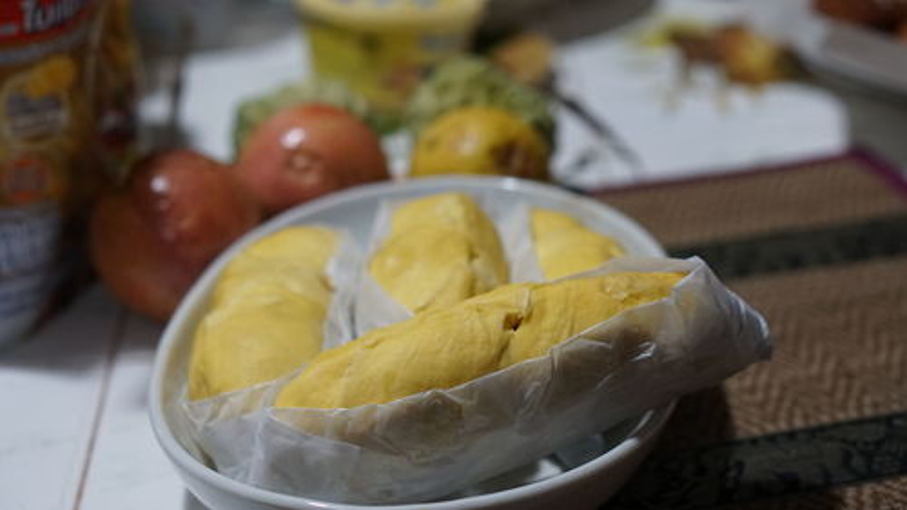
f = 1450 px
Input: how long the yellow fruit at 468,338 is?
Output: roughly 16 cm
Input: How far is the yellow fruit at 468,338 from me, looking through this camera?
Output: roughly 56 cm
